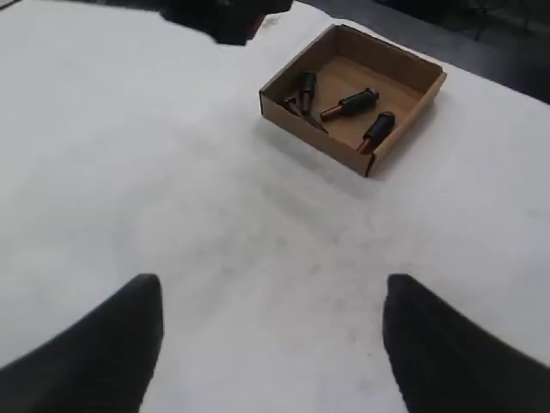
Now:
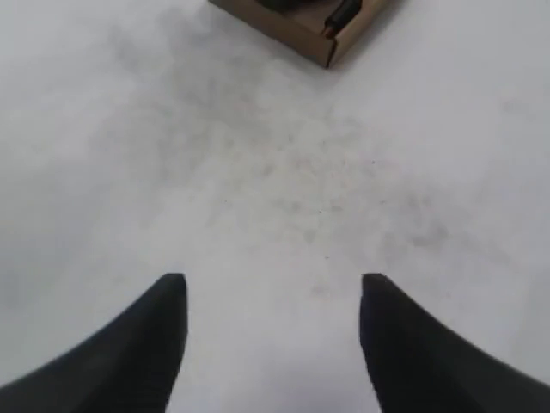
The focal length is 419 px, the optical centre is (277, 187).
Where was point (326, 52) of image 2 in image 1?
[365, 164]
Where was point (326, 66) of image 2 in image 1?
[366, 175]
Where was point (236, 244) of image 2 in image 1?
[288, 340]
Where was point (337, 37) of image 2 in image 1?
[374, 152]
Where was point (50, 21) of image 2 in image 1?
[131, 136]
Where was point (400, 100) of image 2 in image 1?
[434, 206]
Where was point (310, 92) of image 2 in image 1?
[351, 198]
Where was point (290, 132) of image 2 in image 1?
[335, 234]
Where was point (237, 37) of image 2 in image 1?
[287, 149]
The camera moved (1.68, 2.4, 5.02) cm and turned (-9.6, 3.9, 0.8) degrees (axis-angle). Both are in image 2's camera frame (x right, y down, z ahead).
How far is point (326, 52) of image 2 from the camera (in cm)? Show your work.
Same point in image 1: (365, 164)
Lens distortion: small
Without the rotation = (365, 164) rotated by (9.6, -3.9, -0.8) degrees = (336, 92)
Disparity in y = 92 - 52 = 40 px
Pixels from centre = 92 - 187 = -95 px
Depth = (focal length * move down - pixels from centre * move ahead) / disparity = (419 * 2.4 - (-95) * 5.02) / 40 = (1005.6 - (-476.9)) / 40 = 1482.5 / 40 = 37.1 cm
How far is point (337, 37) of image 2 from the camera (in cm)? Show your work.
Same point in image 1: (374, 152)
Lens distortion: small
Without the rotation = (374, 152) rotated by (9.6, -3.9, -0.8) degrees = (346, 79)
Disparity in y = 79 - 37 = 42 px
Pixels from centre = 79 - 187 = -108 px
Depth = (focal length * move down - pixels from centre * move ahead) / disparity = (419 * 2.4 - (-108) * 5.02) / 42 = (1005.6 - (-542.16)) / 42 = 1547.76 / 42 = 36.9 cm
